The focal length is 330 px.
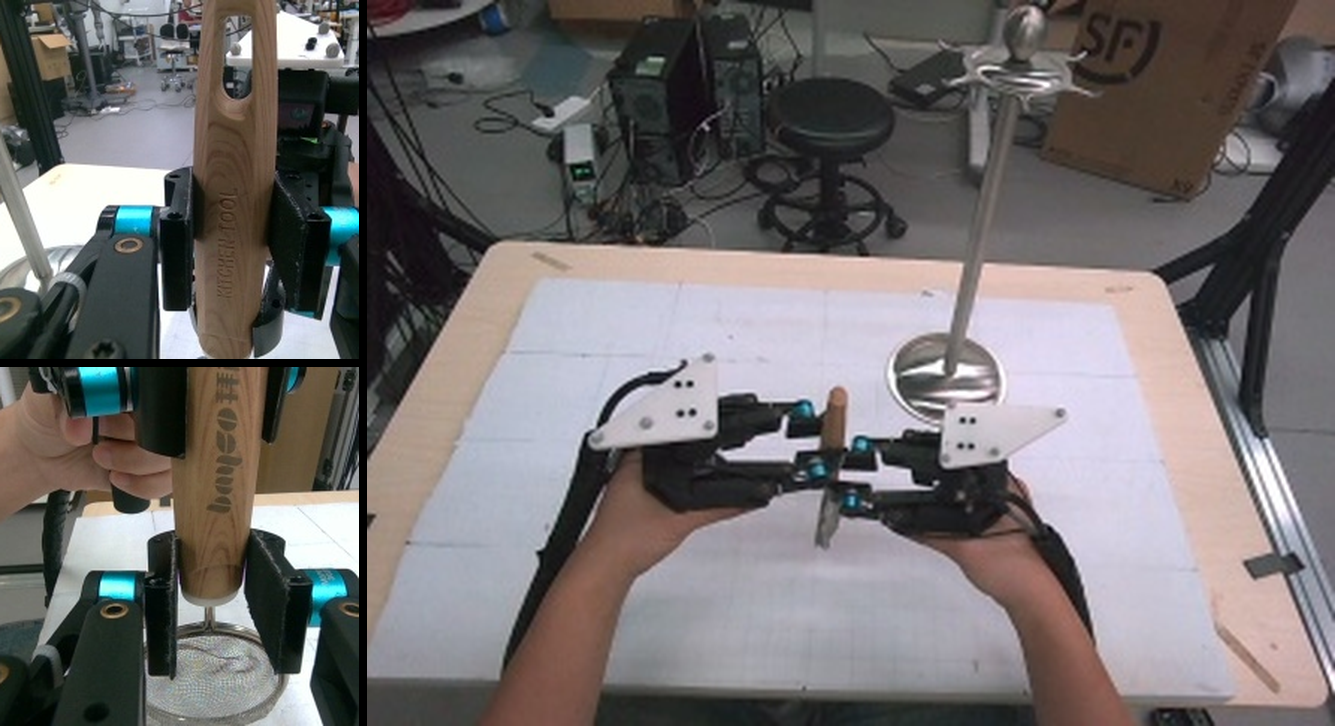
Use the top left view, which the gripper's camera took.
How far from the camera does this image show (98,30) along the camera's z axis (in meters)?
3.667

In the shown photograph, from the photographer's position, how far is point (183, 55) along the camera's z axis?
178.26 inches

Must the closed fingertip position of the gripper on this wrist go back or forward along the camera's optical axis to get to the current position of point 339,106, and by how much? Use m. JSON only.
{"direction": "forward", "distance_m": 0.062}

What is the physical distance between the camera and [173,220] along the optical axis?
7.8cm

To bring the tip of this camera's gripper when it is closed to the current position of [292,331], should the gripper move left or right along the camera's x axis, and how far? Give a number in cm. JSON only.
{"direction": "right", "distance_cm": 9.2}

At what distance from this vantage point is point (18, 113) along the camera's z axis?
3.027m

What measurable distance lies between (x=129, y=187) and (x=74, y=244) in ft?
0.531

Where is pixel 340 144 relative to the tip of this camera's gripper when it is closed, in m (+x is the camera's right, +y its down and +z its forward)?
(0.078, -0.028, 0.072)

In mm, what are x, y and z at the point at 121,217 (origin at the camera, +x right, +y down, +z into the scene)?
(-15, 10, 87)

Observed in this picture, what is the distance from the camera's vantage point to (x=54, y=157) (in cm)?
138.3

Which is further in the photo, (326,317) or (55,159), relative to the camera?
(55,159)

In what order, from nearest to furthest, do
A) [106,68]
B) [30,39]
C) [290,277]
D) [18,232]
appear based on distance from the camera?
[290,277], [18,232], [30,39], [106,68]

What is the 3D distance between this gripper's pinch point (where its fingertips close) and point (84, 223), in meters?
0.419

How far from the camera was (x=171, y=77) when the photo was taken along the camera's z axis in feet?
15.022

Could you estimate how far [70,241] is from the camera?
459mm

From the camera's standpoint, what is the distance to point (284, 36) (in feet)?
0.555

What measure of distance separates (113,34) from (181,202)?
5.095 metres

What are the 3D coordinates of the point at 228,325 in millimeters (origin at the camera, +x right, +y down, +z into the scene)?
(16, 48, 106)

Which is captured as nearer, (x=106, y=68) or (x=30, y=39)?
(x=30, y=39)

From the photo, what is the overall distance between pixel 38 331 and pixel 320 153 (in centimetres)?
16.2

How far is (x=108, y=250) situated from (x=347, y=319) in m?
0.056

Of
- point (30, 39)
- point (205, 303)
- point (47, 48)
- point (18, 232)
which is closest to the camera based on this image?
point (205, 303)

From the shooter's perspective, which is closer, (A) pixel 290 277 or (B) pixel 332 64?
(A) pixel 290 277

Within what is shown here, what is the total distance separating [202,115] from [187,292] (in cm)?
4.7

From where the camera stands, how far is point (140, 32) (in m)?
4.652

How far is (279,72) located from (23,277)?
14.27 inches

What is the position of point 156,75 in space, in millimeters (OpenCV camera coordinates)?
(-338, -1545, 4856)
